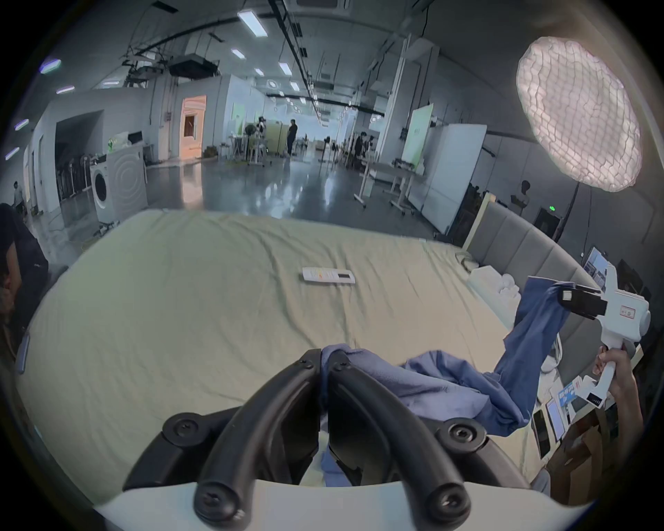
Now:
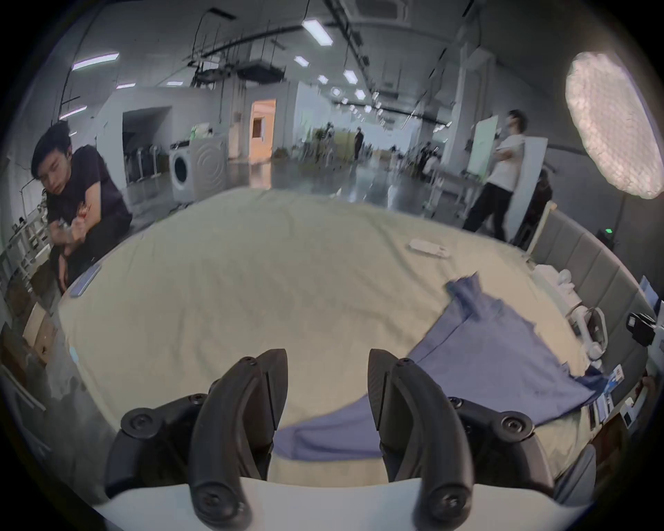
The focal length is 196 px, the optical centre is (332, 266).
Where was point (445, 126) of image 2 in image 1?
[382, 115]
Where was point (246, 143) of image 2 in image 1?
[176, 143]
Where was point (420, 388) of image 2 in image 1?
on the gripper
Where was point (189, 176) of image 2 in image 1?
[108, 195]
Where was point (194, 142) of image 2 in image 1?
[111, 156]
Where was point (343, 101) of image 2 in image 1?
[280, 93]
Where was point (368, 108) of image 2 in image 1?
[303, 100]
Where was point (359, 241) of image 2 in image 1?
[237, 281]
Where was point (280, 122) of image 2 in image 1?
[210, 118]
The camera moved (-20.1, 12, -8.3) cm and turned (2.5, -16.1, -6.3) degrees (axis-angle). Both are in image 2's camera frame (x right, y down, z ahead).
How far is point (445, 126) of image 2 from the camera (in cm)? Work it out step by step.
Same point in image 1: (382, 115)
Lens distortion: too large to triangulate
Depth ≈ 487.5 cm
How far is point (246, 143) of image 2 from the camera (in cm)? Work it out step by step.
Same point in image 1: (176, 143)
Lens distortion: too large to triangulate
Depth ≈ 585.7 cm
